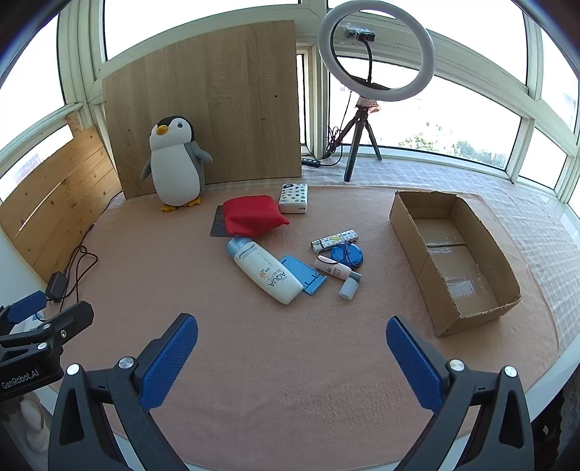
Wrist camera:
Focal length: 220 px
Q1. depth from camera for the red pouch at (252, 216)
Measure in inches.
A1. 14.1 inches.

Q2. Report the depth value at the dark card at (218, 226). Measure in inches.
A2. 16.5 inches.

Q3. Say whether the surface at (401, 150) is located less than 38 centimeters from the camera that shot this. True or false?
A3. False.

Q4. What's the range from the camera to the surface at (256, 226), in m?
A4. 0.362 meters.

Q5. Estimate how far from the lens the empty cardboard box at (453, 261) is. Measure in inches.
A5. 13.0 inches.

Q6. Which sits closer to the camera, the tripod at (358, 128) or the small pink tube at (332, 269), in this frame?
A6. The small pink tube.

